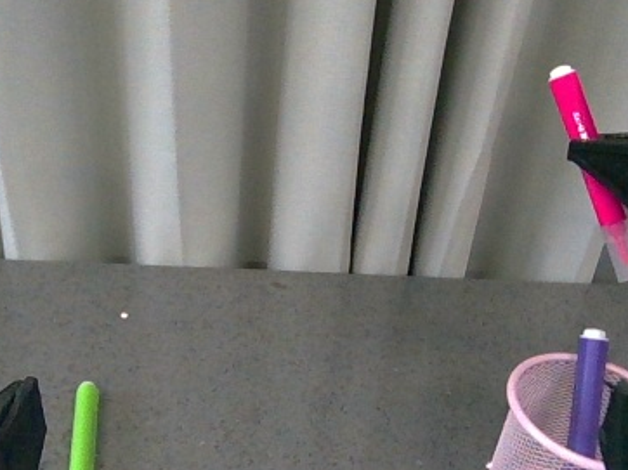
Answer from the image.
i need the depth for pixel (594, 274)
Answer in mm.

Roughly 718 mm.

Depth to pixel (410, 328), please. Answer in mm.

It's 604 mm away.

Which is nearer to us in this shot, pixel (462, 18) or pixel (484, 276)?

Should be pixel (462, 18).

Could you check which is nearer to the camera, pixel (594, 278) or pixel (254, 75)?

Pixel (254, 75) is nearer the lens.

